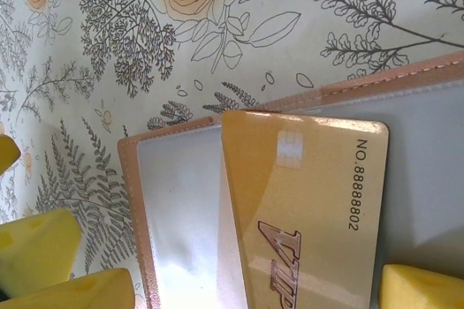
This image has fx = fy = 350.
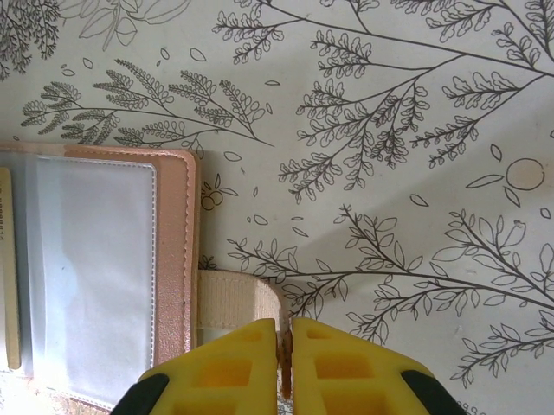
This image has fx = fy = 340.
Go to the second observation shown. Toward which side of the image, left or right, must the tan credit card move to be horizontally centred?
right
